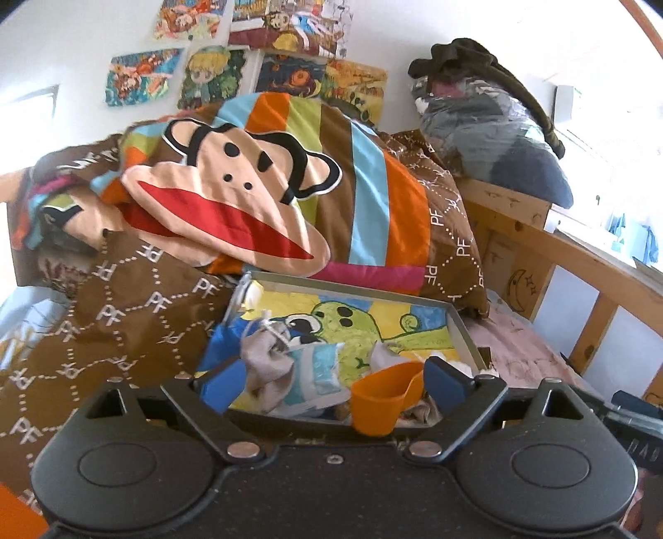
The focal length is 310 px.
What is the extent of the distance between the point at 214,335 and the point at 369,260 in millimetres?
268

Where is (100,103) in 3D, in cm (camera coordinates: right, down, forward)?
(-104.0, -80.8, 89.1)

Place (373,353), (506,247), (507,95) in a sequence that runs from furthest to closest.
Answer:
1. (507,95)
2. (506,247)
3. (373,353)

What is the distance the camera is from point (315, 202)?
19.18 inches

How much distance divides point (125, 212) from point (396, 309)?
461 mm

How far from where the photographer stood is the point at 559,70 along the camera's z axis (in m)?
1.056

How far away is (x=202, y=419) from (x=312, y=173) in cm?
48.4

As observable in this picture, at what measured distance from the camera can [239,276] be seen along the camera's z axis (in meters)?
0.484

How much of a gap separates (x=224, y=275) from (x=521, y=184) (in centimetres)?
87.1

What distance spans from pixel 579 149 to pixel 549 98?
1.225ft

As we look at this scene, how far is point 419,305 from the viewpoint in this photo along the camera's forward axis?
0.516 meters

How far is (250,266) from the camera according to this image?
18.59 inches

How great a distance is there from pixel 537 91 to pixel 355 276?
5.120 ft

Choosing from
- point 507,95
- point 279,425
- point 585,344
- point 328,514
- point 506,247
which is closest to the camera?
point 328,514

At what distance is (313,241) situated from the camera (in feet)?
1.569

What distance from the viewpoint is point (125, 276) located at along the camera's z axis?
350mm

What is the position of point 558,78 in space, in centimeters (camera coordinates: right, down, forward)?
(123.5, -114.8, 108.0)

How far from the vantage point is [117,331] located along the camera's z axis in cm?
32.4

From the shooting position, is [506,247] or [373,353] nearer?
[373,353]

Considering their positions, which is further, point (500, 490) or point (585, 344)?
point (585, 344)

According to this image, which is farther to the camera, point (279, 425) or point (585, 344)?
point (585, 344)

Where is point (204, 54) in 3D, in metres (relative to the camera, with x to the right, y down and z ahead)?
(-0.528, -0.939, 0.909)

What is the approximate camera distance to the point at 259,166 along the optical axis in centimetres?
47.1
